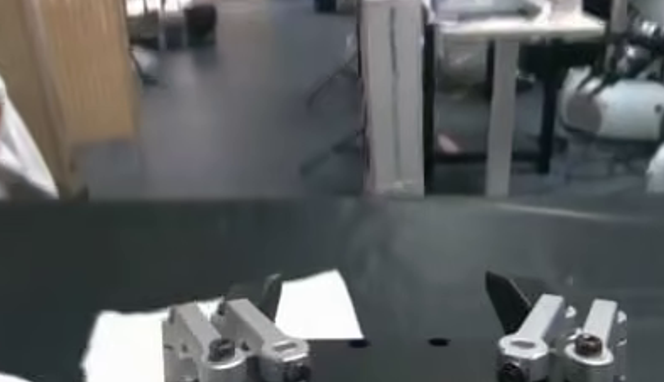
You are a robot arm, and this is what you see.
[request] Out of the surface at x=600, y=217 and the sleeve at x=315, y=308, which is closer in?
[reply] Looks like the sleeve at x=315, y=308.
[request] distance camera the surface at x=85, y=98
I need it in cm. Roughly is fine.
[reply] It's 243 cm away.
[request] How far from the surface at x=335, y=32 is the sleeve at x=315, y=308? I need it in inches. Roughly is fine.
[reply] 197 in or so.
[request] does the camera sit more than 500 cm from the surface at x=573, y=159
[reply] Nope.
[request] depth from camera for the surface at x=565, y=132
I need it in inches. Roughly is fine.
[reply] The surface at x=565, y=132 sits about 105 in away.
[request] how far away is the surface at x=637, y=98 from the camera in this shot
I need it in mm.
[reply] Roughly 2459 mm.
